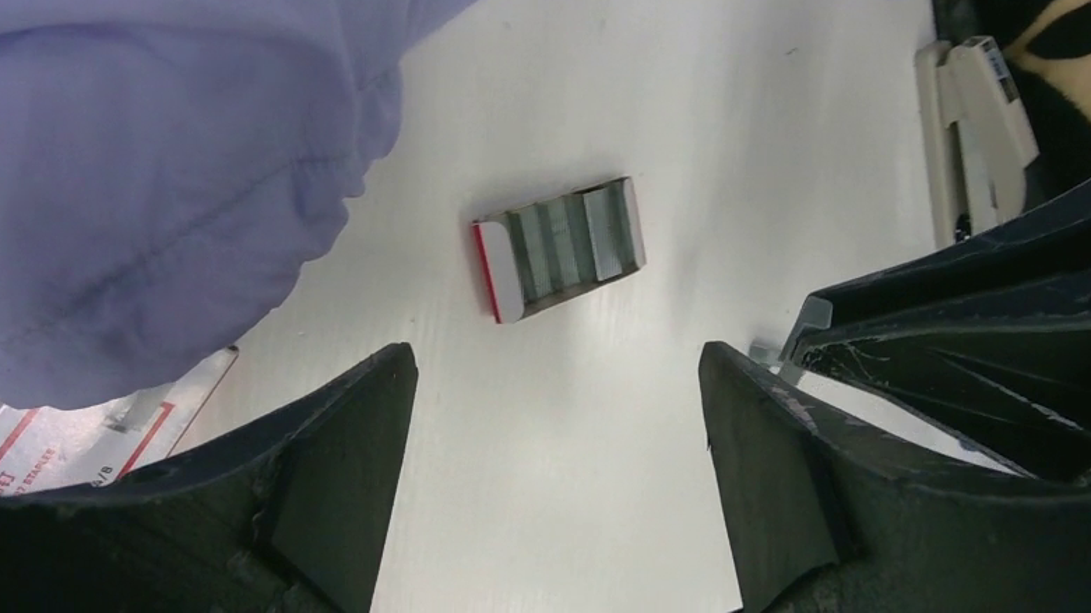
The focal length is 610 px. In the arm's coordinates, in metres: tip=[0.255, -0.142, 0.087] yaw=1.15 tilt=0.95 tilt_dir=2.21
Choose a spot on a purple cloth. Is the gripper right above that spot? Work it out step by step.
Purple cloth: pixel (182, 81)
Going straight down, the gripper lands at: (432, 315)
Error right in the picture ≈ -0.075 m
Error up in the picture ≈ 0.060 m
Picture right, in the arm's axes = (cos(yaw), sin(yaw)) = (cos(1.15), sin(1.15)) = (0.408, 0.913)
Picture up, in the arm's axes = (-sin(yaw), cos(yaw)) = (-0.913, 0.408)
Move = error right · picture right + error up · picture up = -0.075 · (0.408, 0.913) + 0.060 · (-0.913, 0.408) = (-0.085, -0.044) m
Goal = tip + move = (0.255, -0.142) + (-0.085, -0.044) = (0.170, -0.186) m
Distance to move = √((-0.085)² + (-0.044)²) = 0.096 m
Lined up (within 0.02 m)? 0.096 ≥ 0.02, so no
